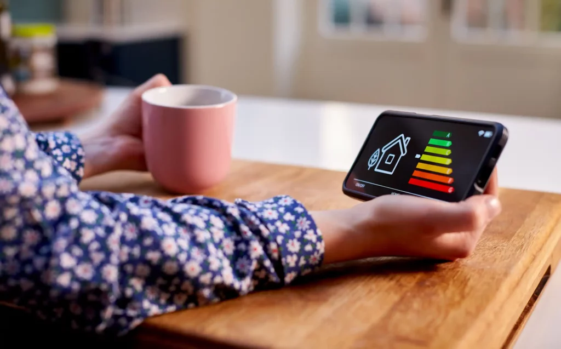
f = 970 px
Let's figure out how wide the smartphone at pixel (425, 158) is. Give it in cm.
6.9 centimetres
width check, the pink ceramic mug at pixel (188, 135) vs 20 centimetres: is it wider
True or false?
false
